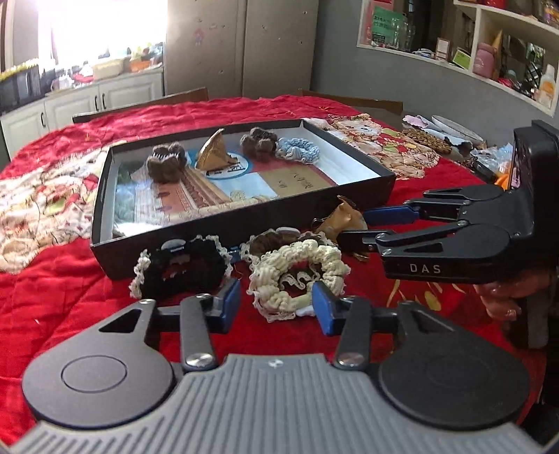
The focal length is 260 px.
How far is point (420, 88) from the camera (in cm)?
92.3
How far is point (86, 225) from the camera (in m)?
0.232
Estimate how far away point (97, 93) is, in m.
1.279
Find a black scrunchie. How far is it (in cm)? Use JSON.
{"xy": [204, 271], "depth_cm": 18.4}
